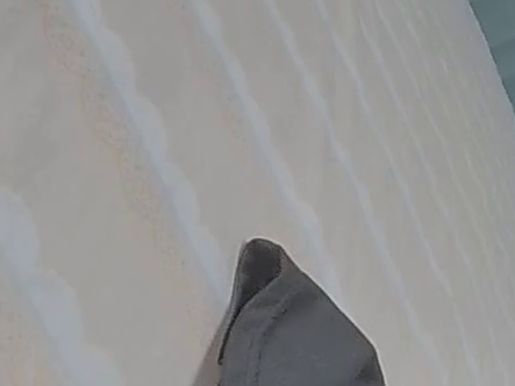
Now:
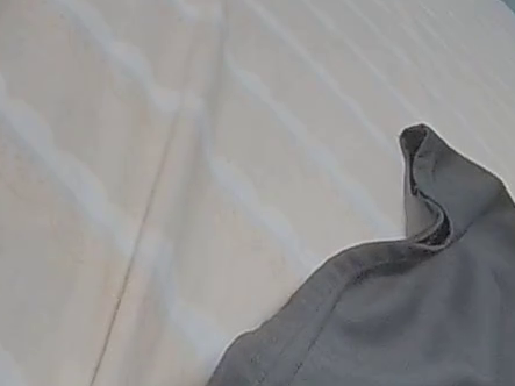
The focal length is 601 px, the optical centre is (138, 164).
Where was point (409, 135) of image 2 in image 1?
[258, 253]
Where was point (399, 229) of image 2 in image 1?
out of view
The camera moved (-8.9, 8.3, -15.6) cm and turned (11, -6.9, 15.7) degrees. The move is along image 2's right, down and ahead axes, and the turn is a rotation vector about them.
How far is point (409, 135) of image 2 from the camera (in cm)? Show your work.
Match in image 1: (258, 253)
Lens distortion: too large to triangulate
Depth ≈ 37.7 cm
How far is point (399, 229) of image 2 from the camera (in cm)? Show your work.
Match in image 1: out of view, so can't triangulate
Depth ≈ 31.2 cm
